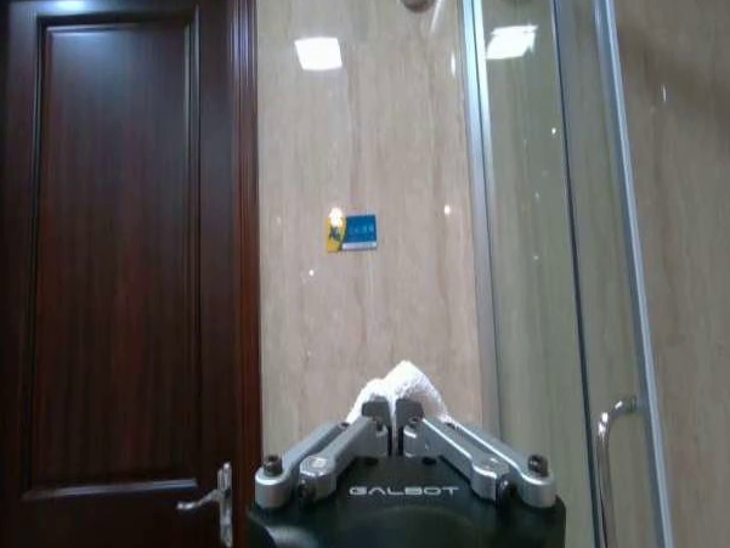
**Question:** What's the range from the camera to pixel x=589, y=355? Tell me briefly.
**Answer:** In camera coordinates, pixel x=589, y=355 has a depth of 524mm.

**Question:** Estimate the camera's range to pixel x=396, y=128. Tell me briefly.
**Answer:** The estimated depth of pixel x=396, y=128 from the camera is 976mm.

**Question:** What's the camera's distance to pixel x=356, y=119? Tell me briefly.
**Answer:** From the viewpoint of this photo, pixel x=356, y=119 is 976mm away.

**Question:** Quick one: pixel x=4, y=95 or pixel x=618, y=126, which is farther out from the camera? Tell me briefly.
**Answer:** Comparing how far pixel x=618, y=126 and pixel x=4, y=95 are from the camera, the farther is pixel x=4, y=95.

